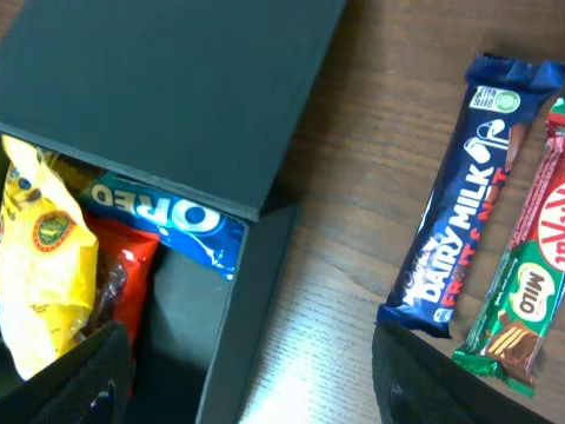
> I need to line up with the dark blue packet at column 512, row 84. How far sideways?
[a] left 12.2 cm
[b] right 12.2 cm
b
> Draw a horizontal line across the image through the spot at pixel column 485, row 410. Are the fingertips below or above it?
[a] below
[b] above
b
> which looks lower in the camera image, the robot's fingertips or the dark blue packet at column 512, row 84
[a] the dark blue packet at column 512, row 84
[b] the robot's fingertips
b
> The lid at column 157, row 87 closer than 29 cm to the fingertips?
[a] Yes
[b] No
a
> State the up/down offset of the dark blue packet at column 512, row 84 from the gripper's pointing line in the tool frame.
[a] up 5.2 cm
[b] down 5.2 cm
a
